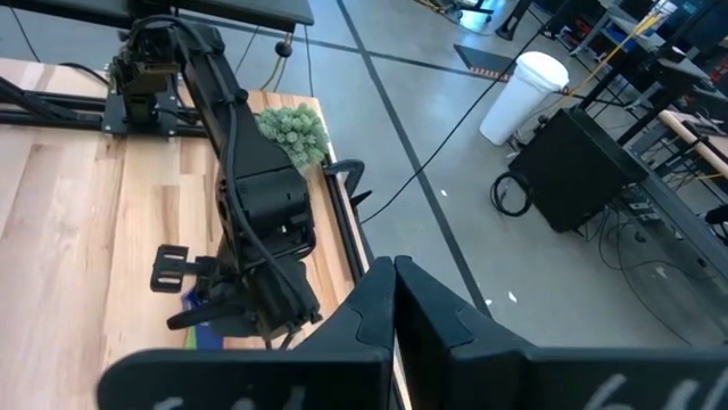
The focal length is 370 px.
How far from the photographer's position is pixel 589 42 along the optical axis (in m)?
4.882

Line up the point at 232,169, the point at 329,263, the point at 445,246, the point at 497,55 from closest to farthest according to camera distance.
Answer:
the point at 232,169
the point at 329,263
the point at 445,246
the point at 497,55

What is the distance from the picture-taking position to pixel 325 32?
3325mm

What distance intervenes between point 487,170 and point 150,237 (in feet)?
8.430

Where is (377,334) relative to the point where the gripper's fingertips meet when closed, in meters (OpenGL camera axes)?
(-0.008, -0.003, 0.047)

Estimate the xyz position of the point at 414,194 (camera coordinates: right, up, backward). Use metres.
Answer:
(0.341, 0.083, -2.315)

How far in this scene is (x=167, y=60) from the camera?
41.5cm

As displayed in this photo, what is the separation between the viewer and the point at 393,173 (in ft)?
7.756

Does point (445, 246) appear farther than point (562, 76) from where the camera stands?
No

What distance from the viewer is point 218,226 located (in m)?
0.660

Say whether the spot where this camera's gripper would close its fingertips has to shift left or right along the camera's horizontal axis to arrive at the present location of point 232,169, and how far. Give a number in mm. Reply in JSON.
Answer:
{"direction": "left", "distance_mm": 120}

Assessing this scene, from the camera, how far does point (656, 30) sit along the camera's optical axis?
2693 millimetres

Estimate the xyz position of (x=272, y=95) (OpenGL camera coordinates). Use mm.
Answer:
(-228, 291, -952)

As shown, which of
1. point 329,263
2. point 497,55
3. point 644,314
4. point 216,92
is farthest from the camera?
point 497,55

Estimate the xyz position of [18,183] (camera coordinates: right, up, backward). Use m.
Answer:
(-0.546, 0.038, -0.581)

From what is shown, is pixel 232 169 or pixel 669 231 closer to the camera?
pixel 232 169

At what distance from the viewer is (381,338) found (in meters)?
0.060

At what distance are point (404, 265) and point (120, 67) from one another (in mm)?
697

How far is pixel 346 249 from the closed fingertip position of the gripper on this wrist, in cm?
62.1

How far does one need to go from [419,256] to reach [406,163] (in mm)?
754

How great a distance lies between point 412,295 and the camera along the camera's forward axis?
0.080 meters

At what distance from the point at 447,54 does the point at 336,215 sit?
12.313 ft

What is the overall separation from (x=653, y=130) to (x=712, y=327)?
1413 millimetres

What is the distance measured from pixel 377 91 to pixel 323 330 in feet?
10.031

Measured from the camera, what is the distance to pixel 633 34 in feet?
8.478

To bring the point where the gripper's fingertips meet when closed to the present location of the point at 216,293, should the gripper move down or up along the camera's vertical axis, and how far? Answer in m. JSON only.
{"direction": "down", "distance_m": 0.076}
